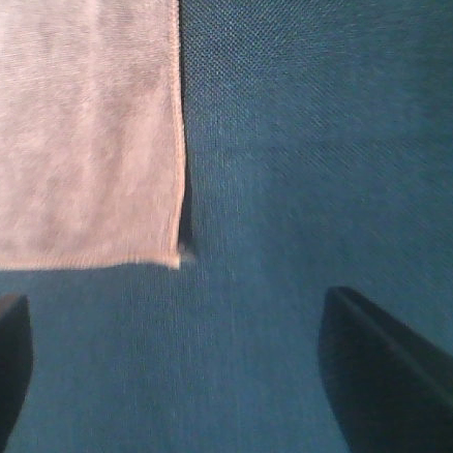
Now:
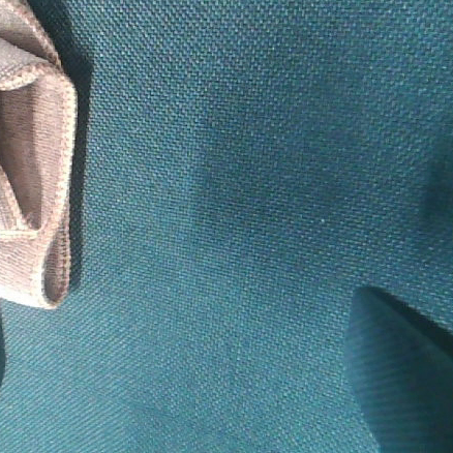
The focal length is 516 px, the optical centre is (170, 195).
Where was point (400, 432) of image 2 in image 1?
on the gripper
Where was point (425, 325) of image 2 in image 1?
on the gripper
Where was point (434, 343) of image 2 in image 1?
on the gripper
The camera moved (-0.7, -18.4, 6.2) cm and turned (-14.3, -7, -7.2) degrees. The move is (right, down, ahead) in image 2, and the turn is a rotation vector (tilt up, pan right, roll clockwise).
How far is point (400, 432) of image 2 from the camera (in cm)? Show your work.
Match in image 1: it moves with the camera, so can't triangulate
Depth by eye ≈ 9.8 cm
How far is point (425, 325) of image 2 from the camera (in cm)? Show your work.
Match in image 1: it moves with the camera, so can't triangulate
Depth by eye ≈ 9.7 cm
